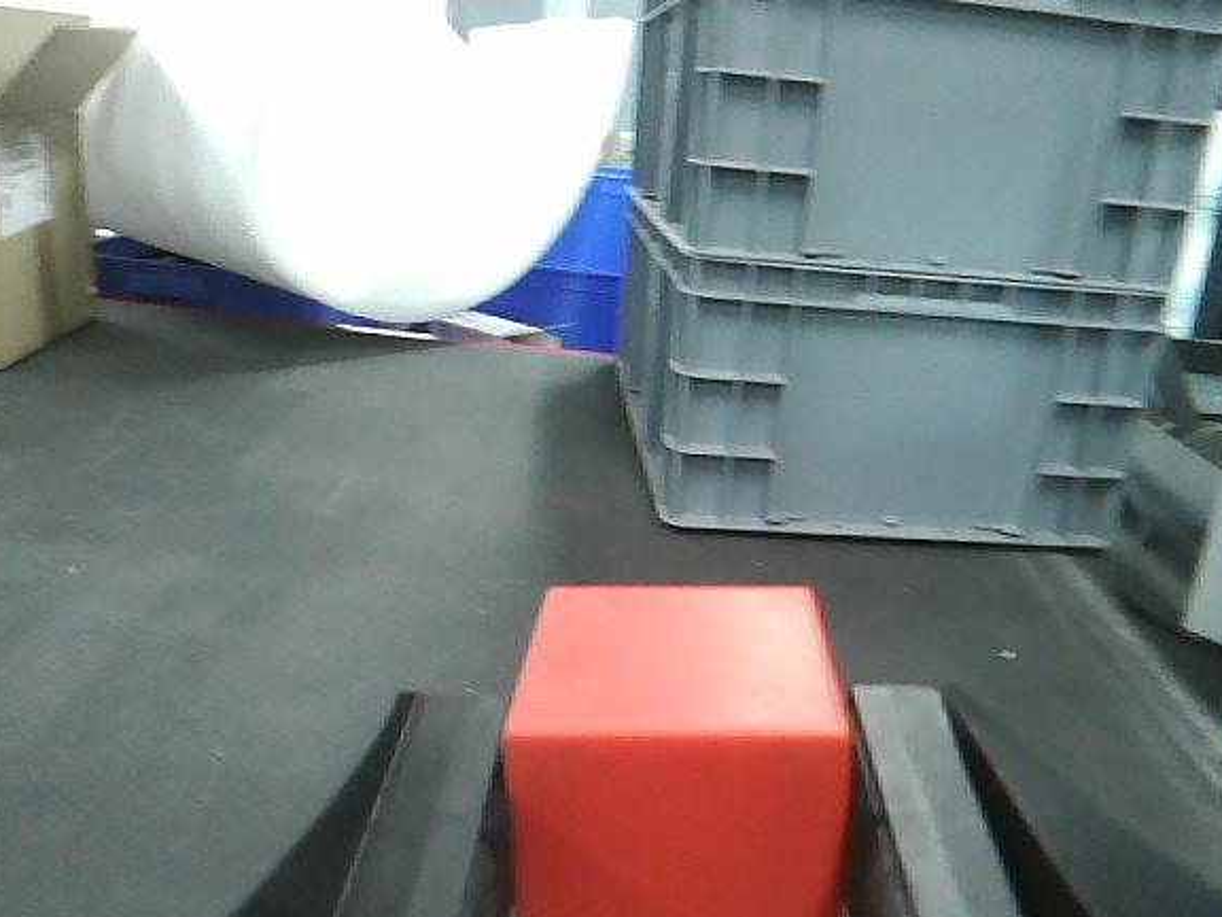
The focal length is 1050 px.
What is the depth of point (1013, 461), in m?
0.878
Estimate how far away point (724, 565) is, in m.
0.822
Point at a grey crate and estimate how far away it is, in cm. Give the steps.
Location: (928, 285)
Endpoints: (850, 533), (899, 274)
Size in the image = √((899 - 850)² + (533 - 274)²) = 264 px
Physical size ≈ 21.7 cm
Distance = focal length × physical size / size in the image = 1050 × 21.7 / 264 = 86.3 cm
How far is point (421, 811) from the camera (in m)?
0.088
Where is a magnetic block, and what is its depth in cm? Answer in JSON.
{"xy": [677, 797], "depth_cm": 9.9}
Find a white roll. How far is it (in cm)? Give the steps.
Location: (346, 168)
Endpoints: (82, 143), (592, 177)
Size in the image = √((592 - 82)² + (177 - 143)²) = 511 px
Physical size ≈ 62.6 cm
Distance = focal length × physical size / size in the image = 1050 × 62.6 / 511 = 128.6 cm
